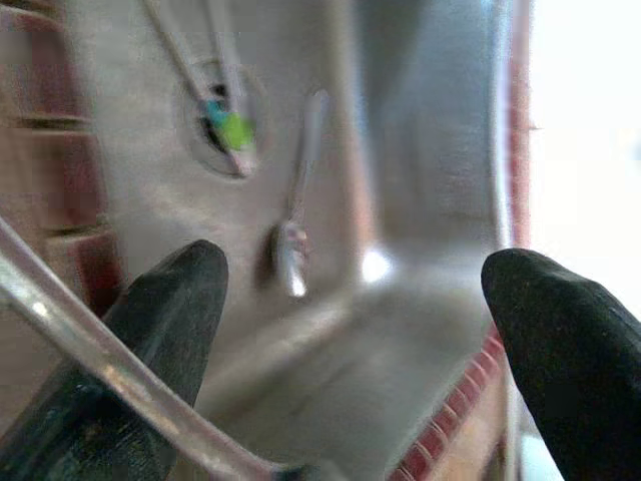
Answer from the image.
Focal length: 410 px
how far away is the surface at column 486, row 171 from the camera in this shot 0.324 meters
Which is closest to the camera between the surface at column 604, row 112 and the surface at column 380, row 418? The surface at column 380, row 418
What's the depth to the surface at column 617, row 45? 0.326 meters
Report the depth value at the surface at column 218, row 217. 0.289 meters
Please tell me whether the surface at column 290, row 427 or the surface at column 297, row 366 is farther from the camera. The surface at column 297, row 366
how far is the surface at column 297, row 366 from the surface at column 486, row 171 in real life 0.215 meters
